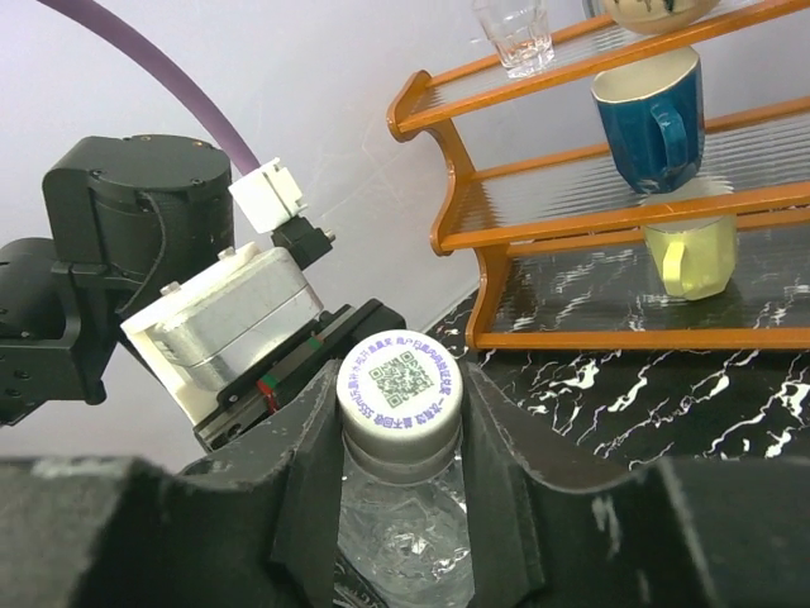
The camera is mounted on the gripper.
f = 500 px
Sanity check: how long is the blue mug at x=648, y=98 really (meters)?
around 0.115 m
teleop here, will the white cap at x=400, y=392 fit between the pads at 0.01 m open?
no
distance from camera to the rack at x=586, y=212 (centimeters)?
around 50.5 cm
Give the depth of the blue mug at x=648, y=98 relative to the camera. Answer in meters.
around 0.385 m
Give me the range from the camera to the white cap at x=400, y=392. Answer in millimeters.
around 115 mm
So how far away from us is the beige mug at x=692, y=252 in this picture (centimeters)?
around 46.7 cm
